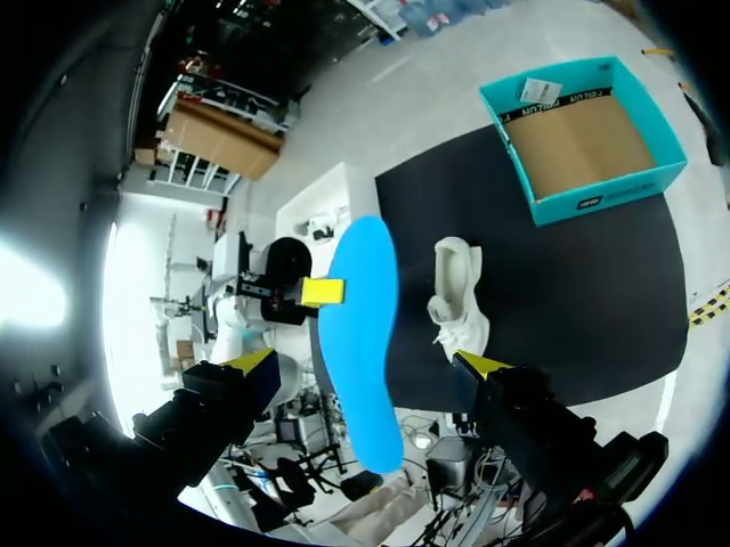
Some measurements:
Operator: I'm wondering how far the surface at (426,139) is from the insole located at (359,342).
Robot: 168.7 centimetres
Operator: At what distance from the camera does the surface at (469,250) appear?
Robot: 47.9 centimetres
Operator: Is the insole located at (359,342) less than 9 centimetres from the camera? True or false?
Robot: False
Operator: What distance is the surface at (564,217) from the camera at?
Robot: 36.3 centimetres
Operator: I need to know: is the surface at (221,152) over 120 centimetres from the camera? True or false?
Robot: True
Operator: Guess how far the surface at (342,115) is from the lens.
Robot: 214.9 centimetres
